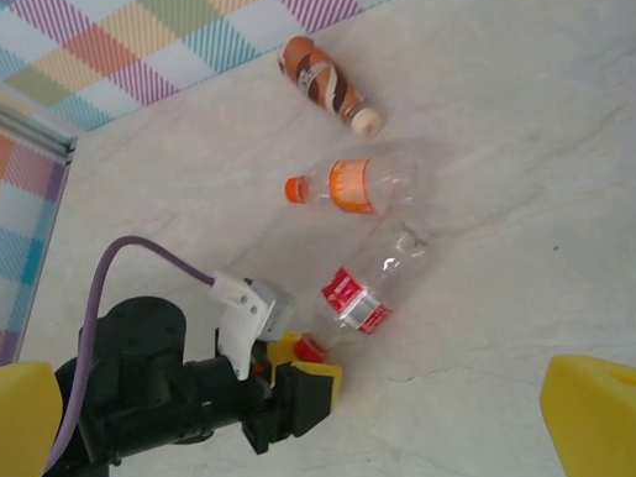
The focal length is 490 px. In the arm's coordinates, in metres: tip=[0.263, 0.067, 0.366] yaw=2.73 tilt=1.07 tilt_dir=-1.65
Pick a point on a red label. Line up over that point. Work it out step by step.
Red label: at (357, 300)
Going straight down, the gripper lands at: (544, 447)
Error right in the image ≈ -0.115 m
Error up in the image ≈ 0.117 m
Image right, in the arm's axes = (cos(yaw), sin(yaw)) = (cos(2.73), sin(2.73)) = (-0.916, 0.400)
Image up, in the arm's axes = (-sin(yaw), cos(yaw)) = (-0.400, -0.916)
Move = error right × image right + error up × image up = -0.115 × (-0.916, 0.400) + 0.117 × (-0.400, -0.916) = (0.059, -0.153) m
Target = tip + move = (0.263, 0.067) + (0.059, -0.153) = (0.322, -0.086) m
Distance to move = √(0.059² + (-0.153)²) = 0.164 m
Lined up to begin with (within 0.02 m)? 0.164 ≥ 0.02, so no
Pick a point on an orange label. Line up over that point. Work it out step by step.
Orange label: at (352, 184)
Going straight down, the gripper lands at: (544, 447)
Error right in the image ≈ -0.110 m
Error up in the image ≈ 0.232 m
Image right, in the arm's axes = (cos(yaw), sin(yaw)) = (cos(2.73), sin(2.73)) = (-0.916, 0.400)
Image up, in the arm's axes = (-sin(yaw), cos(yaw)) = (-0.400, -0.916)
Move = error right × image right + error up × image up = -0.110 × (-0.916, 0.400) + 0.232 × (-0.400, -0.916) = (0.008, -0.257) m
Target = tip + move = (0.263, 0.067) + (0.008, -0.257) = (0.271, -0.190) m
Distance to move = √(0.008² + (-0.257)²) = 0.257 m
Lined up to begin with (within 0.02 m)? 0.257 ≥ 0.02, so no
